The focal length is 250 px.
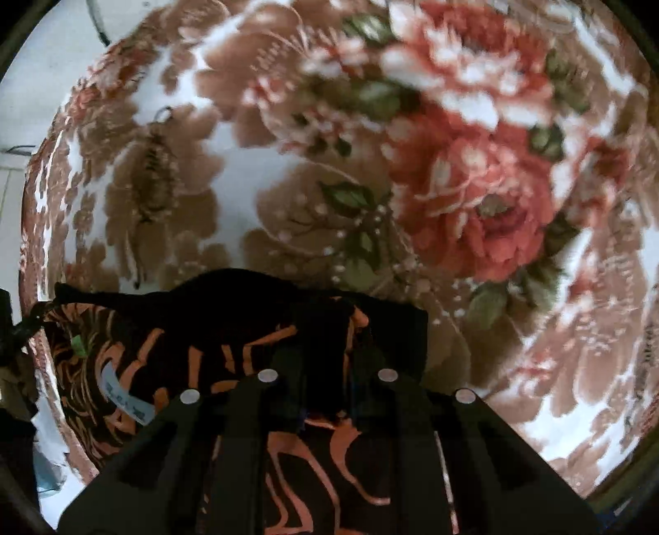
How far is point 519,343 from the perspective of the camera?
125 mm

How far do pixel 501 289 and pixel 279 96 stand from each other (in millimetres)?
232

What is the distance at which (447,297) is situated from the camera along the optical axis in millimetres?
158

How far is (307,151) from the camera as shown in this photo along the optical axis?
0.18 m

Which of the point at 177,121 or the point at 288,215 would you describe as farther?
the point at 177,121

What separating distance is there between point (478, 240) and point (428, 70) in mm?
149

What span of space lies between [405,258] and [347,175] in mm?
71

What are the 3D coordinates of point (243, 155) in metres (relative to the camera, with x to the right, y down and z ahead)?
(-0.070, -0.092, 0.185)

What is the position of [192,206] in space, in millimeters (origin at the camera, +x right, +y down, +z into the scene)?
(-120, -54, 196)

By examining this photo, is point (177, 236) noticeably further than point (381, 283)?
Yes

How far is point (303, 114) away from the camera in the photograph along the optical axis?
0.577 feet

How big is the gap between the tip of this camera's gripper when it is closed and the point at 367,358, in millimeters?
44

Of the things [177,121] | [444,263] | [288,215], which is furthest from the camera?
[177,121]

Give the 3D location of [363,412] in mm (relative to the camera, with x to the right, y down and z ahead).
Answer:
(10, 43, 66)

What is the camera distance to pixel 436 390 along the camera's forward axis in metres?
0.16

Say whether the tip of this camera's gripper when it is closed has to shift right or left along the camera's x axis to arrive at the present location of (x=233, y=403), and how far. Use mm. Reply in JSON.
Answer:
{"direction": "left", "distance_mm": 28}

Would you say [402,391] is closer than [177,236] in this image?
Yes

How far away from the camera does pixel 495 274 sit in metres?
0.15

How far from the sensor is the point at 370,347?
9.4 centimetres

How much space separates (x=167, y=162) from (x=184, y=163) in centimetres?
2.9

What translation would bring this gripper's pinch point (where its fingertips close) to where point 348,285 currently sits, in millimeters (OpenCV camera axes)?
(12, -24, 41)

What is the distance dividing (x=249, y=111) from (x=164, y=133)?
120mm

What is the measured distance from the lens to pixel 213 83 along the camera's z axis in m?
0.19

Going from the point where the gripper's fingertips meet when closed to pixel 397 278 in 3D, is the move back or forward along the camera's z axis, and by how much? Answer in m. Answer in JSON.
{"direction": "forward", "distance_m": 0.036}

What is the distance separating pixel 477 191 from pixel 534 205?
5.1 centimetres

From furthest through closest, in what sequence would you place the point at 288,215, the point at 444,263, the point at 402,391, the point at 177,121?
1. the point at 177,121
2. the point at 288,215
3. the point at 444,263
4. the point at 402,391

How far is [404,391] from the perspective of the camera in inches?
2.63
